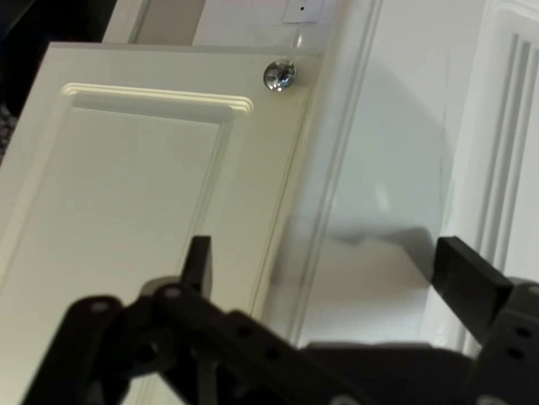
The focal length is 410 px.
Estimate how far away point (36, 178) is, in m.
0.454
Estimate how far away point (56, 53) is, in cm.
51.5
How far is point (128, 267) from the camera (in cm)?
38.1
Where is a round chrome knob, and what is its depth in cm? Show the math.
Position in the image: (279, 75)
Edge pixels: (267, 87), (291, 63)
Span in pixels = √((291 - 267)² + (87 - 63)²) = 34 px
True span ≈ 3.1 cm
Distance = focal length × true span / span in pixels = 410 × 3.1 / 34 = 37.4 cm
